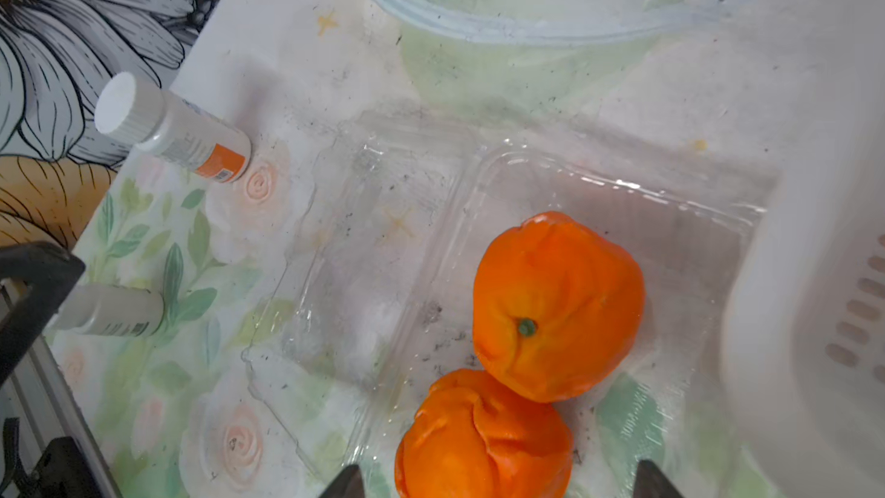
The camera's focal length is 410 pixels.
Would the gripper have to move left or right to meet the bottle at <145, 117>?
left
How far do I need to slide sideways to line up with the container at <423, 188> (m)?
0.048 m left
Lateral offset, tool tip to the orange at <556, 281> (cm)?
2.2 cm right
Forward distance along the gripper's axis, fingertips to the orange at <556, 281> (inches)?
approximately 2.7 in
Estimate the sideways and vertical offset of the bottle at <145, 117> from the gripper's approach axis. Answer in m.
0.222 m left / 0.042 m up
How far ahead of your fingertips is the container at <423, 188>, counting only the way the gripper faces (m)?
approximately 0.182 m
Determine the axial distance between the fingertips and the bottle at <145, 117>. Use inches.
approximately 7.8 in
